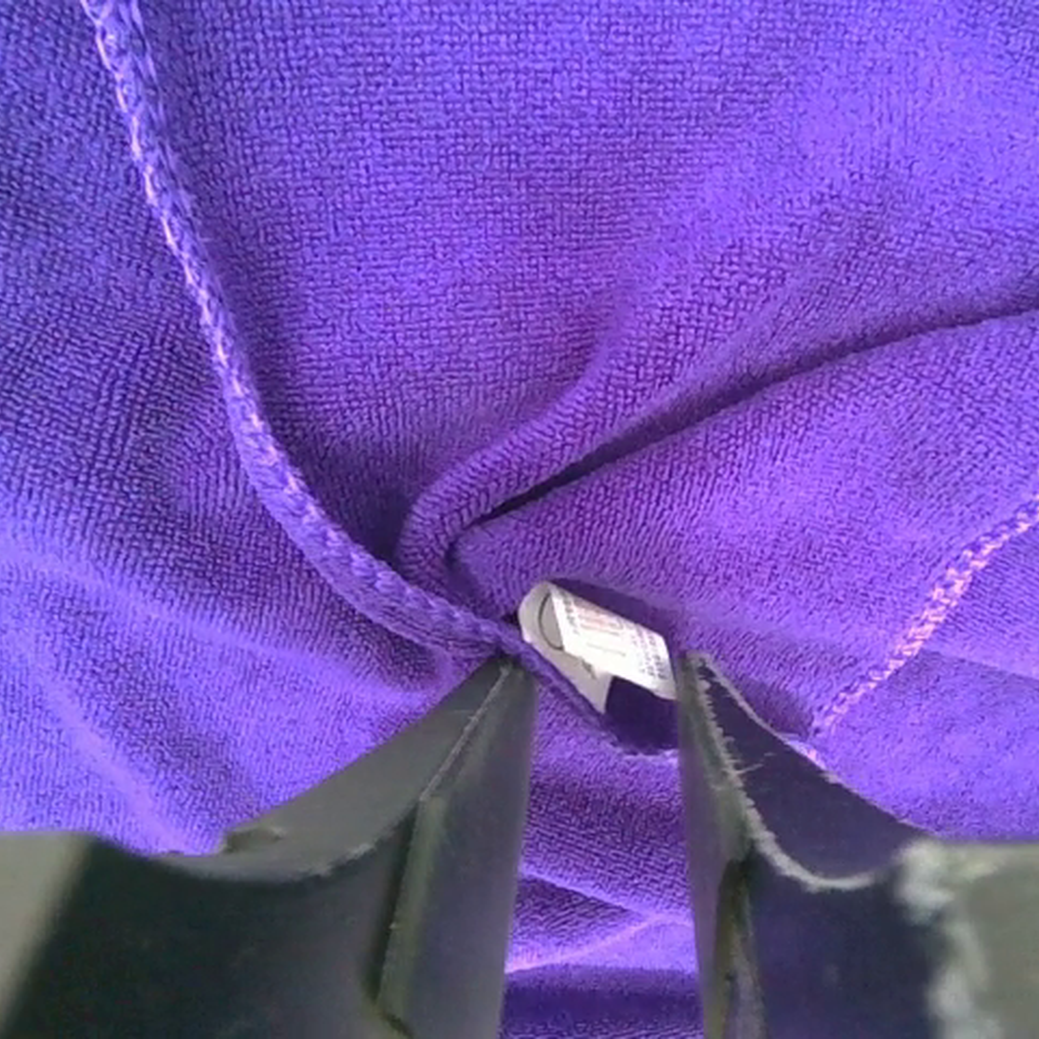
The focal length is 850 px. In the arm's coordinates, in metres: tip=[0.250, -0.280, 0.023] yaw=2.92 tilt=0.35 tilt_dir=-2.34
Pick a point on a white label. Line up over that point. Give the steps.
White label: pixel (602, 639)
Spot straight below the gripper: (601, 665)
Error right in the image ≈ -0.002 m
Error up in the image ≈ 0.013 m
Image right, in the arm's axes = (cos(yaw), sin(yaw)) = (cos(2.92), sin(2.92)) = (-0.976, 0.220)
Image up, in the arm's axes = (-sin(yaw), cos(yaw)) = (-0.220, -0.976)
Move = error right · image right + error up · image up = -0.002 · (-0.976, 0.220) + 0.013 · (-0.220, -0.976) = (-0.001, -0.013) m
Goal = tip + move = (0.250, -0.280) + (-0.001, -0.013) = (0.249, -0.293) m
Length of the move = √((-0.001)² + (-0.013)²) = 0.013 m
Lined up before moving (within 0.02 m)? 0.013 < 0.02, so yes
